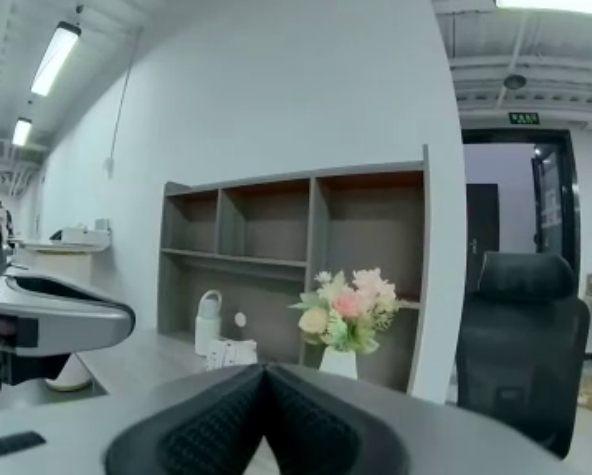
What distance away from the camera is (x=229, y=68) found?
947 mm

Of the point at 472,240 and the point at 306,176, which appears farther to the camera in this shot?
the point at 472,240

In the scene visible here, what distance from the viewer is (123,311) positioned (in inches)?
5.32

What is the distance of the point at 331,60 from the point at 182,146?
73.5 centimetres

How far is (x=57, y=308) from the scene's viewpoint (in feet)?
0.328

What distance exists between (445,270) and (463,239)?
0.084 m

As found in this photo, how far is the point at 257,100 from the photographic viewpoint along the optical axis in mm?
853

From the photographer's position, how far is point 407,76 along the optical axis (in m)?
0.612

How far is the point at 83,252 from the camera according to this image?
0.961 meters

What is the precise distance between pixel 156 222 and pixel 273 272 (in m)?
0.722

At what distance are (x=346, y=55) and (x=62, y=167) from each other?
3.596 m

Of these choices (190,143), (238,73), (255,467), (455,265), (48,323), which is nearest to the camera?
(48,323)

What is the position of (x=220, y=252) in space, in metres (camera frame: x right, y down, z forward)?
(-0.227, 0.045, 0.729)

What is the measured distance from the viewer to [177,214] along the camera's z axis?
92.1cm

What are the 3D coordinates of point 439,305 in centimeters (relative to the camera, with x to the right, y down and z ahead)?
(34.2, 15.8, 54.9)

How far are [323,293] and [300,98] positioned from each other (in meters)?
0.667

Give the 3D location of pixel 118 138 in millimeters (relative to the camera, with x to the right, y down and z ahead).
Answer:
(-1250, -726, 1452)

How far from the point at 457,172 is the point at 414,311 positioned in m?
0.350

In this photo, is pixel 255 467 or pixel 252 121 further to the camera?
pixel 252 121

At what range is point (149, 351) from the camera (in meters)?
0.688

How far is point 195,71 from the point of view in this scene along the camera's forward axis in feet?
3.491

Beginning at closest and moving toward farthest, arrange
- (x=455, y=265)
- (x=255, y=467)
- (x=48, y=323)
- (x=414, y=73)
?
1. (x=48, y=323)
2. (x=255, y=467)
3. (x=455, y=265)
4. (x=414, y=73)

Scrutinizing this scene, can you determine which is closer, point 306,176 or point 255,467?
point 255,467
